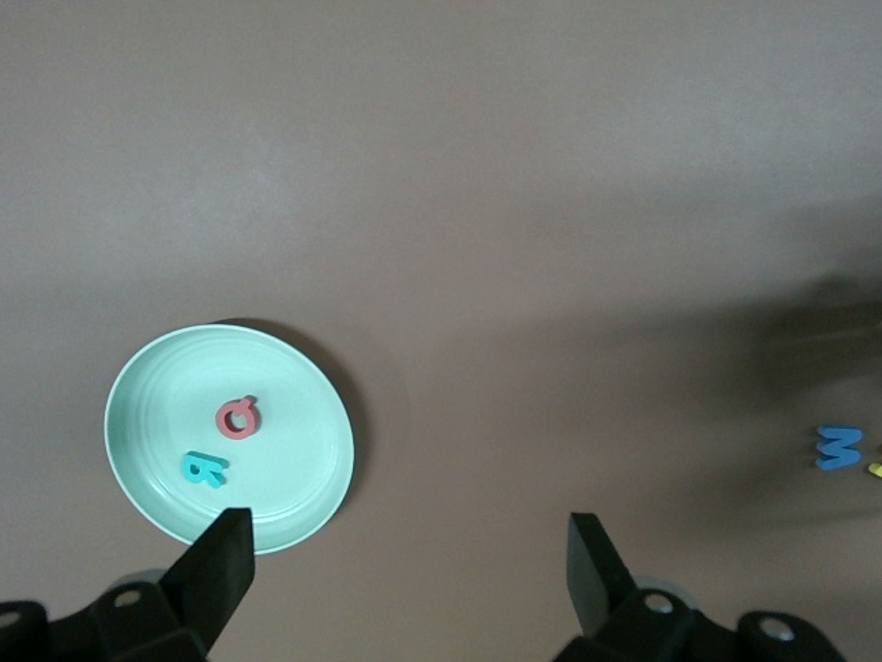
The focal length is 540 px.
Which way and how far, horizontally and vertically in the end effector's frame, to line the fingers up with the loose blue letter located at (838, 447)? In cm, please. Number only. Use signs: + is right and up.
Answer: [33.7, -5.4]
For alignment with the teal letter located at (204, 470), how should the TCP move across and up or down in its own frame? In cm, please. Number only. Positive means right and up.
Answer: [-19.2, -7.4]
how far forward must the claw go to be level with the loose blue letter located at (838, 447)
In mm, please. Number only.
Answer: 273
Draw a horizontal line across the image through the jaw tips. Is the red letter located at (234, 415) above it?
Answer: yep
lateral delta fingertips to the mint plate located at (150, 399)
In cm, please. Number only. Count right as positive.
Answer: -23.0
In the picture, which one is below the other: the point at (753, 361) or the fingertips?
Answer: the fingertips
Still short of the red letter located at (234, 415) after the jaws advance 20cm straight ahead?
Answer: yep
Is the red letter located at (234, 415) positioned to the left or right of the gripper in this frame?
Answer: left
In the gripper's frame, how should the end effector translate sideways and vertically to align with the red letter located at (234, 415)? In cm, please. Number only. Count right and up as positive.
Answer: [-16.1, -2.5]
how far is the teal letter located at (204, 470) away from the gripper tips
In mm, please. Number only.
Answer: 343
